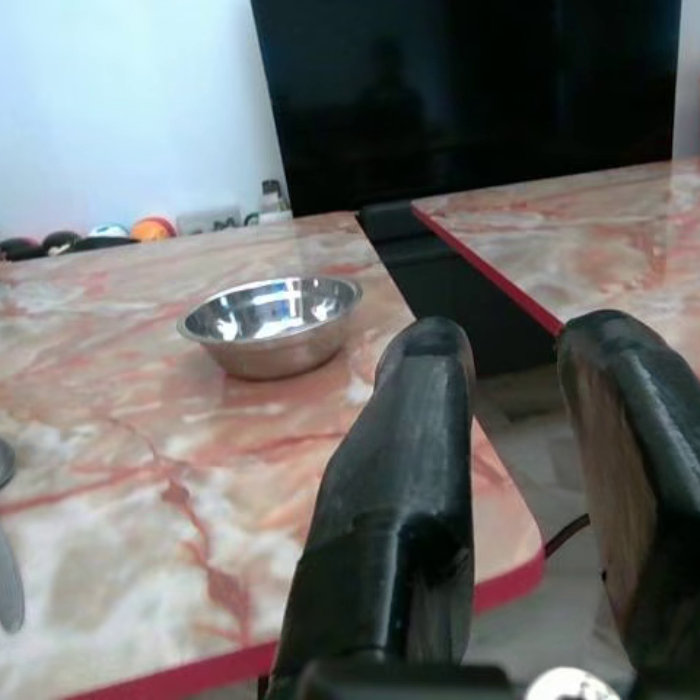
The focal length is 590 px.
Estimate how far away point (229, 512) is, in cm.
28.2
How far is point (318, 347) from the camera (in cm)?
40.7
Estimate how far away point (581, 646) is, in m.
0.915
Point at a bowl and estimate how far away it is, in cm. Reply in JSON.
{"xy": [271, 321], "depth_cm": 47.8}
